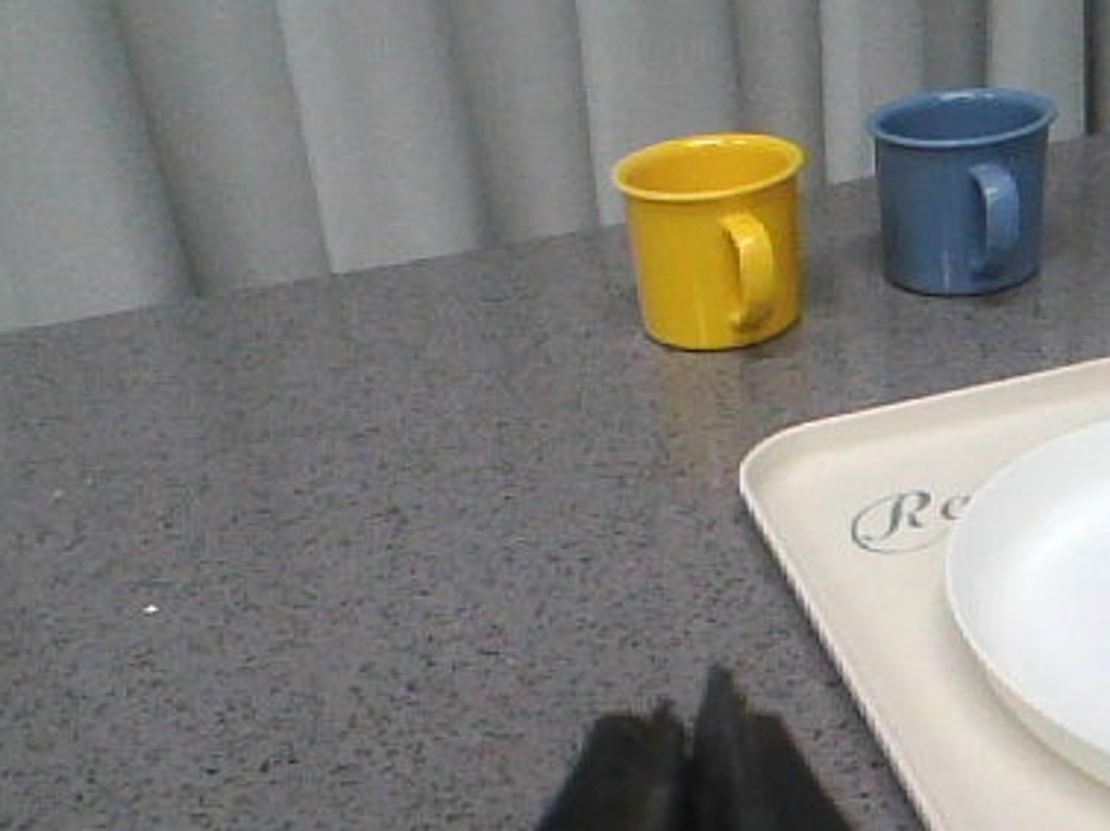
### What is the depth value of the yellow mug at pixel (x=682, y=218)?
56.2 centimetres

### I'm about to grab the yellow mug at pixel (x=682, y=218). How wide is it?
6.7 centimetres

